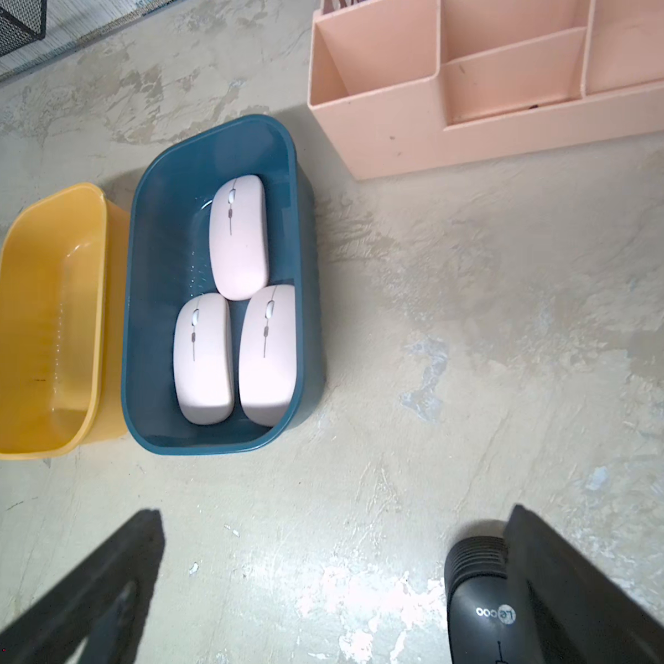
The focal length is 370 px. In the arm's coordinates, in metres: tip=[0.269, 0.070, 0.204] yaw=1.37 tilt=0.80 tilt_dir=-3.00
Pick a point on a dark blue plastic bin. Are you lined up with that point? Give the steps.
Dark blue plastic bin: pixel (248, 146)
Where the gripper would land if lowered vertically: (422, 479)
Gap right in the picture ≈ -0.128 m
Gap up in the picture ≈ 0.256 m
Picture right, in the arm's axes = (cos(yaw), sin(yaw)) = (cos(1.37), sin(1.37)) = (0.199, 0.980)
Picture up, in the arm's axes = (-sin(yaw), cos(yaw)) = (-0.980, 0.199)
Move = gap right · picture right + gap up · picture up = -0.128 · (0.199, 0.980) + 0.256 · (-0.980, 0.199) = (-0.276, -0.074) m
Goal = tip + move = (0.269, 0.070) + (-0.276, -0.074) = (-0.007, -0.004) m
Distance to move = √((-0.276)² + (-0.074)²) = 0.286 m
Lined up (within 0.02 m)? 0.286 ≥ 0.02, so no
